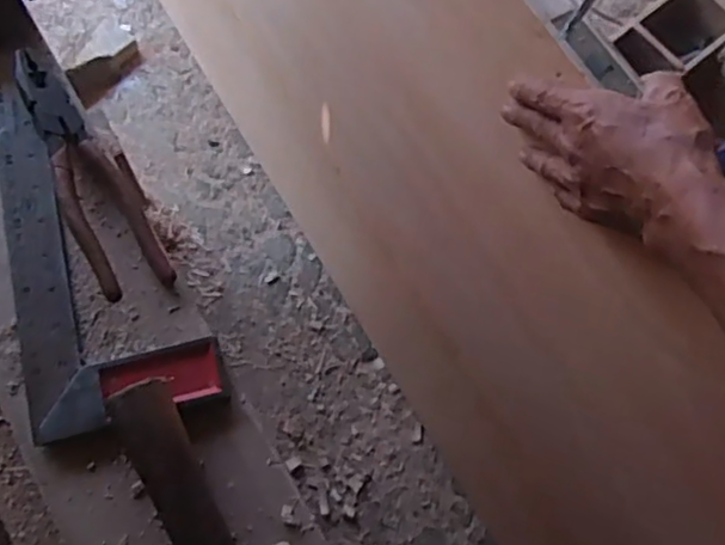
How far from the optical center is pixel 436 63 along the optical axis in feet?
2.160

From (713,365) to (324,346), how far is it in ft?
2.410

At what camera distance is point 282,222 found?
4.094 feet

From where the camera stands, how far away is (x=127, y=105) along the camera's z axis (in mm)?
1271

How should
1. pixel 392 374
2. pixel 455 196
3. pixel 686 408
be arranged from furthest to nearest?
pixel 392 374
pixel 455 196
pixel 686 408

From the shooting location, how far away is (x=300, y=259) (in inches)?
48.52

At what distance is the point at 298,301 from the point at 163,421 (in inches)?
30.17

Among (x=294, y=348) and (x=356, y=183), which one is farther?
(x=294, y=348)

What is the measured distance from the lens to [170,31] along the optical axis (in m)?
1.323

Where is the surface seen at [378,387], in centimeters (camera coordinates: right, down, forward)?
(2.4, 18.1, 118.9)

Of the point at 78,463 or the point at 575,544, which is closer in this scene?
the point at 78,463

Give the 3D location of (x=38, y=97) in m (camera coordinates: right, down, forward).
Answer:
(-0.222, -0.120, 0.501)

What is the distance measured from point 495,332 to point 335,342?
0.449 metres

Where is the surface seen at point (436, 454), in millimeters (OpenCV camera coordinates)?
(113, 278, 1168)

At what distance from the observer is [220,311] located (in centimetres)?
119.3

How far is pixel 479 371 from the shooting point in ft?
2.871

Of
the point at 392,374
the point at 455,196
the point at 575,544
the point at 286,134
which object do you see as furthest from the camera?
the point at 392,374

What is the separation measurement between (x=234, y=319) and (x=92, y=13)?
63.1 centimetres

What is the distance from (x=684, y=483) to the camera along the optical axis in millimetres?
621

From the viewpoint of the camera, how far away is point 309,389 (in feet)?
3.853

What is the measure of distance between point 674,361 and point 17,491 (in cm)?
48.3

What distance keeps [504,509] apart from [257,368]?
1.367 feet
